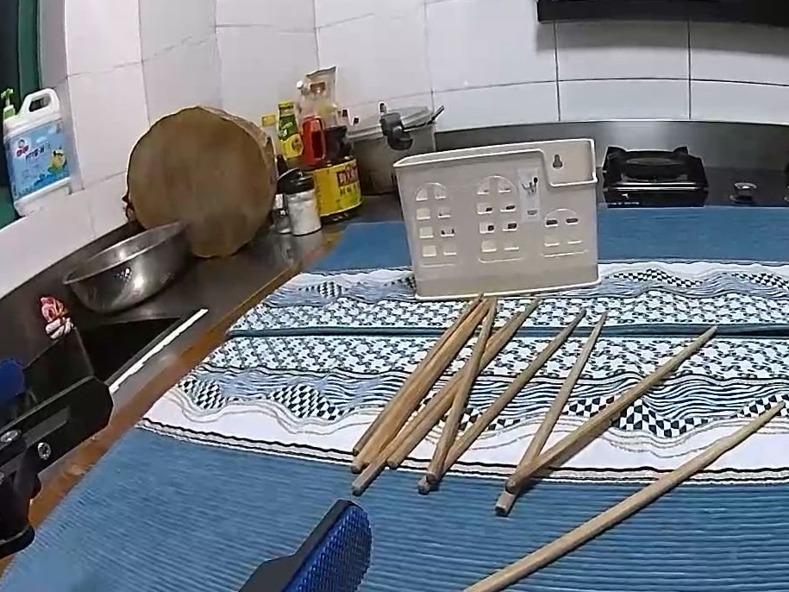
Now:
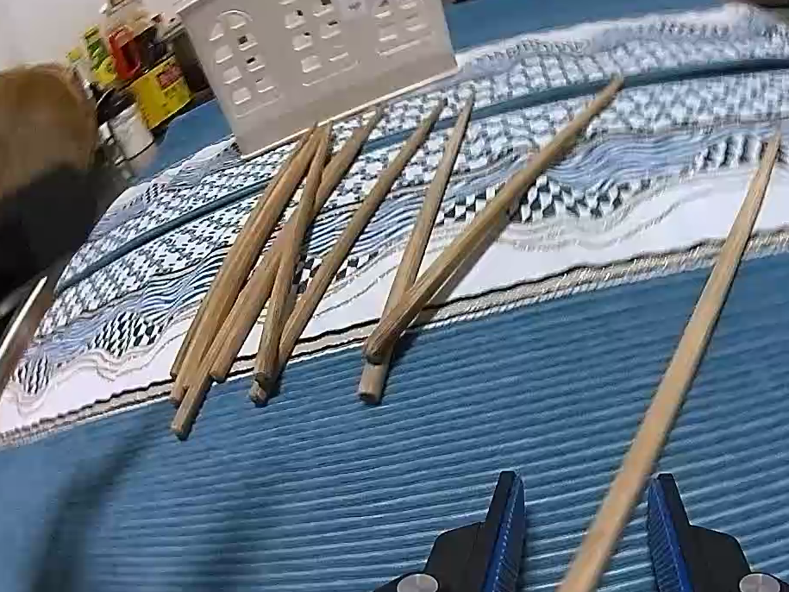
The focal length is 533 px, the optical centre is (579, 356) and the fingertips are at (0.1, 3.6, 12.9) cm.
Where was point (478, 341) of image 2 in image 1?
[575, 497]
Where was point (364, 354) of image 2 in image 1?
[503, 485]
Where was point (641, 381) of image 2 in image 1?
[659, 542]
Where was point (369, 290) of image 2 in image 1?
[511, 444]
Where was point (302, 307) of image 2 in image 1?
[462, 440]
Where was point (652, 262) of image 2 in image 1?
[692, 475]
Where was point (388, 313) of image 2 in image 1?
[523, 465]
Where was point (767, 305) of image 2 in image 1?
[754, 515]
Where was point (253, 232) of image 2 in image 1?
[429, 371]
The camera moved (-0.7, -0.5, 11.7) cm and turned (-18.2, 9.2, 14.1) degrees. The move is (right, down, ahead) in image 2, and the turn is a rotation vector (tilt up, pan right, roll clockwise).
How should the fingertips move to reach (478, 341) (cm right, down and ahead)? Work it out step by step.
Same point in image 1: (575, 497)
Lens distortion: too large to triangulate
Depth ≈ 18.0 cm
Right of the camera = (x - centre x) · depth / focal length = (478 - 579) · 18.0 / 533 = -3.4 cm
Down from the camera = (y - centre y) · depth / focal length = (341 - 356) · 18.0 / 533 = -0.5 cm
Offset = (right, down, depth) - fingertips = (-3.4, -0.5, 18.0) - (0.1, 3.6, 12.9) = (-3.5, -4.1, 5.1) cm
Between the fingers? no
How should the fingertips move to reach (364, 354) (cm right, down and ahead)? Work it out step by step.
Same point in image 1: (503, 485)
Lens distortion: too large to triangulate
Depth ≈ 17.0 cm
Right of the camera ≈ -7.3 cm
Down from the camera ≈ -0.1 cm
Offset = (right, down, depth) - fingertips = (-7.3, -0.1, 17.0) - (0.1, 3.6, 12.9) = (-7.4, -3.7, 4.1) cm
Between the fingers? no
